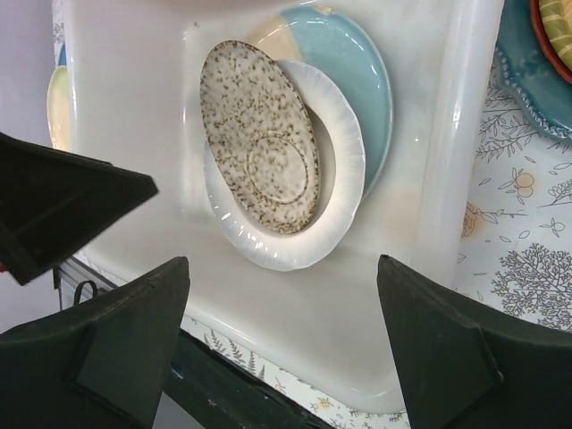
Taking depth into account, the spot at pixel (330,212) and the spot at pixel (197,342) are 33.1 cm apart.
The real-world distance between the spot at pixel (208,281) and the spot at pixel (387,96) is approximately 21.4 cm.
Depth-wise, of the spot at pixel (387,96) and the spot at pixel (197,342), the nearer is the spot at pixel (387,96).
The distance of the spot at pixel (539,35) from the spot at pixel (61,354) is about 26.8 cm.
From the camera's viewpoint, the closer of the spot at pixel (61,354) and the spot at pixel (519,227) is the spot at pixel (61,354).
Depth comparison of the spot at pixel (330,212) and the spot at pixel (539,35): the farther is the spot at pixel (330,212).
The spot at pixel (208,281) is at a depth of 31.0 cm.
